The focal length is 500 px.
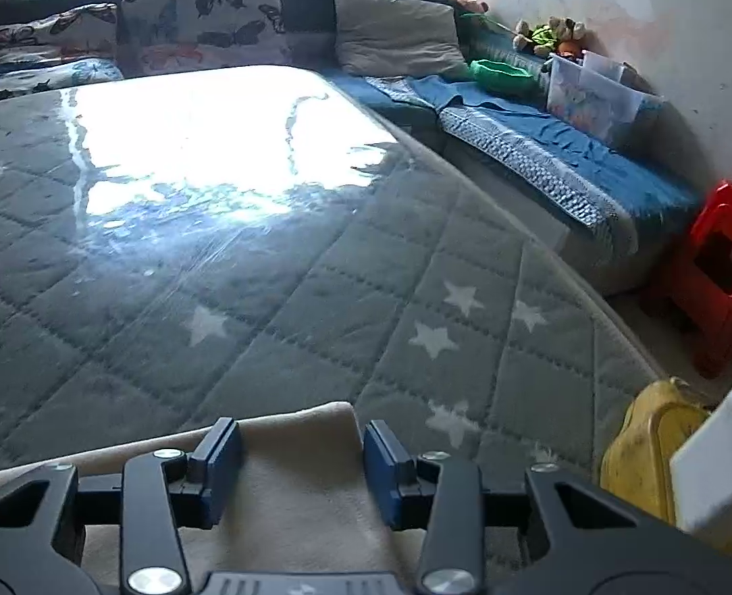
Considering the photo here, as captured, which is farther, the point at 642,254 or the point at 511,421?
the point at 642,254

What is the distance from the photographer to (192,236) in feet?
0.851

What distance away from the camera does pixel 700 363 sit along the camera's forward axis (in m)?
1.339

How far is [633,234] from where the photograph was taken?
1246mm

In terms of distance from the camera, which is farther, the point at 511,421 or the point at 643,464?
the point at 511,421

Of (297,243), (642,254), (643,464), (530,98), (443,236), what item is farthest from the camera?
(530,98)

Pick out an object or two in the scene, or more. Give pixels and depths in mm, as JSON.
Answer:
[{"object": "quilted mattress", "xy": [234, 277], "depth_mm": 237}]

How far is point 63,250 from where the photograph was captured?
23.2 cm

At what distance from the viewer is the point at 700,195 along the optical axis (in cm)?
149.8

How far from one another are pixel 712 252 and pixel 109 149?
1.627 metres

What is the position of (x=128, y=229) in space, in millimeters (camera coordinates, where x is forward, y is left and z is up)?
(256, 131, 39)

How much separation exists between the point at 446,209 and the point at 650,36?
1.932 meters

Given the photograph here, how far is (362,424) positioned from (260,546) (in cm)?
7.0

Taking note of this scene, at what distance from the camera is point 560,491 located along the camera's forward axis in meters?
0.081

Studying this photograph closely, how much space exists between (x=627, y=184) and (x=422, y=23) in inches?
47.76

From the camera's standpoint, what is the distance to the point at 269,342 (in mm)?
207

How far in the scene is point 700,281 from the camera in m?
1.329

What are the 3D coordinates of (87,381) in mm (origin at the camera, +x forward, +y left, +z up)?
(172, 108, -33)
